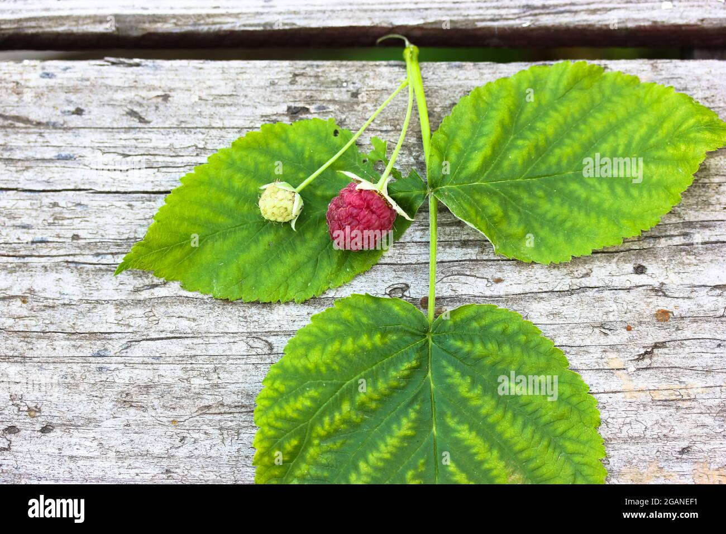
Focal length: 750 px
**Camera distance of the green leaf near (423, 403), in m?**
The depth is 0.190 m.

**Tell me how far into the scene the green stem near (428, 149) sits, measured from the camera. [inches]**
I'd say 7.8 in.

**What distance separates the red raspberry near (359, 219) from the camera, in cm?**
Roughly 18.1 cm.

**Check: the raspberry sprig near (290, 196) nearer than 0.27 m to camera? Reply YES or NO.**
YES.

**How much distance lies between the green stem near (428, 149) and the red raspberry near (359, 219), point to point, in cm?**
Roughly 3.2 cm in a straight line.

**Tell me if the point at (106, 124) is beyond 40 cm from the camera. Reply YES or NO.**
NO.

